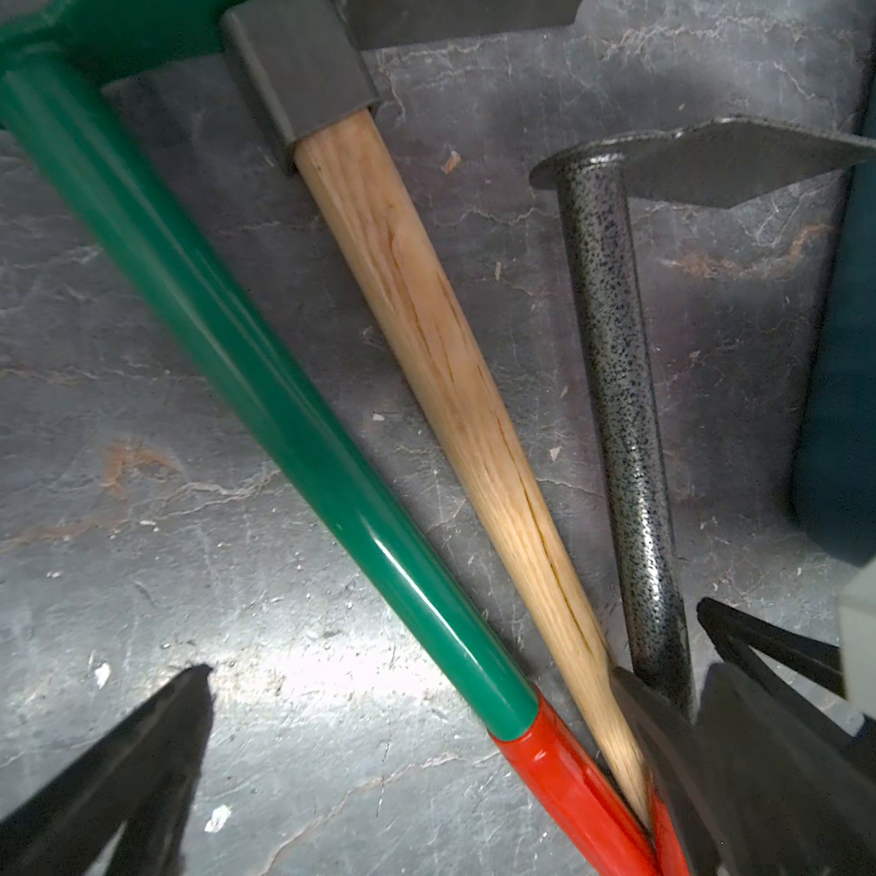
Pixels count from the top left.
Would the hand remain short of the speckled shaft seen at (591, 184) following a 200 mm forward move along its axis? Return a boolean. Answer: false
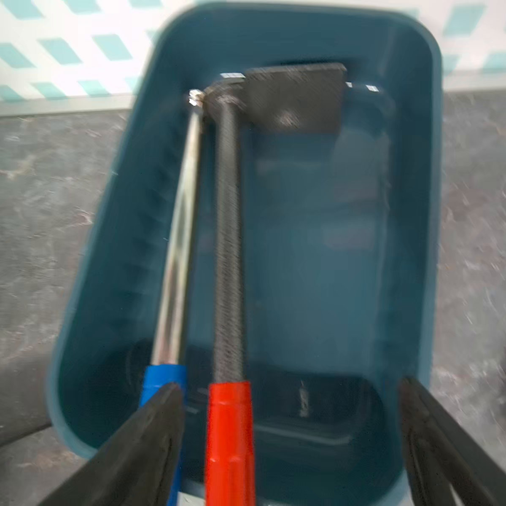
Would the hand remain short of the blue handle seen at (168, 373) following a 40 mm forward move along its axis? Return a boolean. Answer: true
